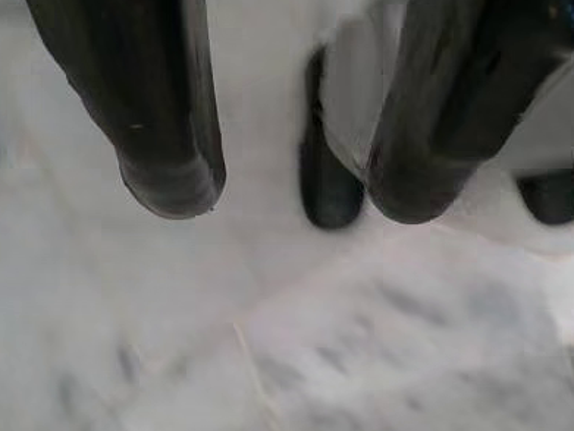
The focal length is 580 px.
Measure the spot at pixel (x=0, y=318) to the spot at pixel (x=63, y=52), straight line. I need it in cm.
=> 62.8 cm.
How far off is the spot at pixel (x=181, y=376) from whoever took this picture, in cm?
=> 60.4 cm.
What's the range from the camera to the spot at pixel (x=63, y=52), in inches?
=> 2.4 in.
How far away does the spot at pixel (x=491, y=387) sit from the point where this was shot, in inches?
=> 23.4 in.
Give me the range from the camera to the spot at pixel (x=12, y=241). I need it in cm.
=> 61.2 cm.
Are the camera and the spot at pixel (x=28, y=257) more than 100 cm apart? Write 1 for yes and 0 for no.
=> 0
